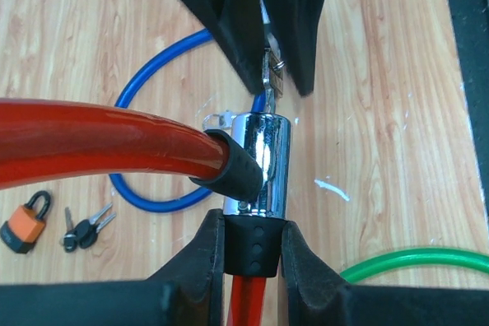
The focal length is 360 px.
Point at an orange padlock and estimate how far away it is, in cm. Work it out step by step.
Position in the image: (20, 230)
Edges: (8, 246), (50, 198)
Size in pixels = √((50 - 8)² + (246 - 198)²) = 64 px
True size ≈ 7.0 cm
Distance from the camera = focal length · true size / size in pixels = 360 · 7.0 / 64 = 39.4 cm
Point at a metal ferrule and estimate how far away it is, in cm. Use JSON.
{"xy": [260, 132], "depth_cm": 13.0}
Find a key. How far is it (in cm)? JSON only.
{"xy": [68, 242], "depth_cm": 39.0}
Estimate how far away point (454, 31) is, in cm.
29.2
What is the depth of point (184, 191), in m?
0.36
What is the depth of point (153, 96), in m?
0.40
